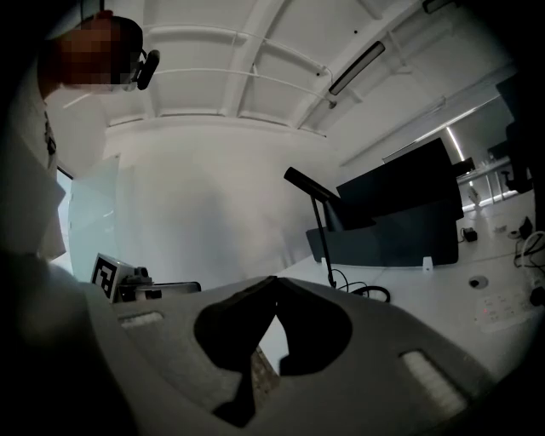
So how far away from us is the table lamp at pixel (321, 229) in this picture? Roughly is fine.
0.4 meters
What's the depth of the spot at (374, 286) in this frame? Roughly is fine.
0.4 meters
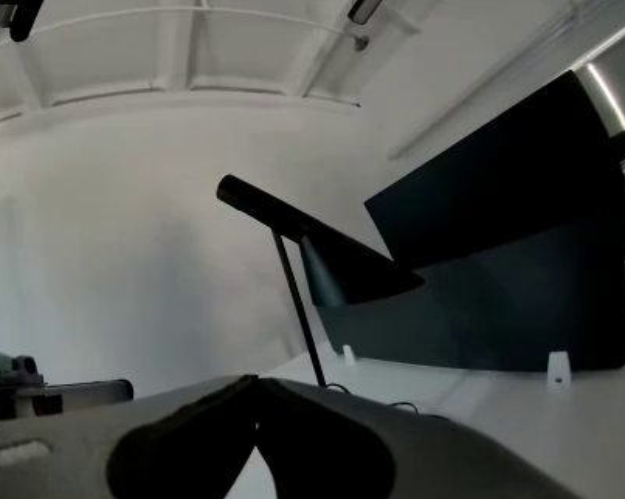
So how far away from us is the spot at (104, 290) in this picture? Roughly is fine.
1.2 meters
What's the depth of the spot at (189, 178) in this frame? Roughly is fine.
1.8 meters
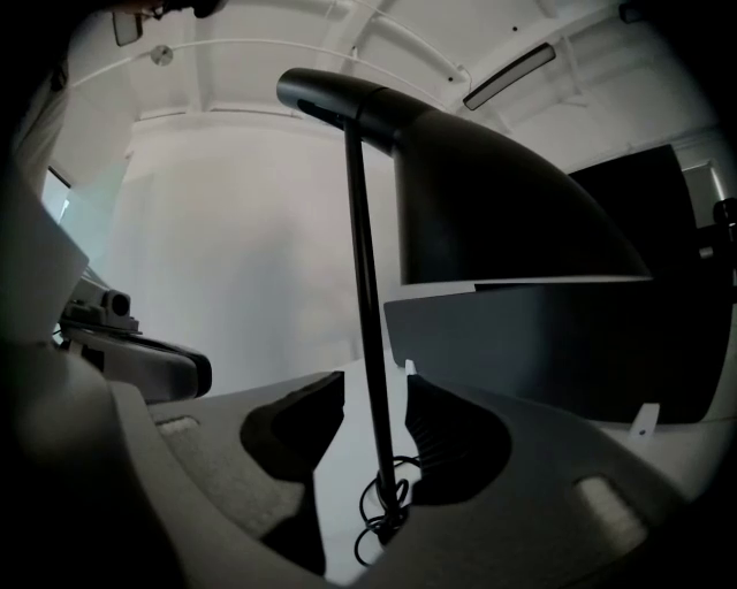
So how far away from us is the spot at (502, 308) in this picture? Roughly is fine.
0.3 meters
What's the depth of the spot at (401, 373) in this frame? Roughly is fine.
0.6 meters
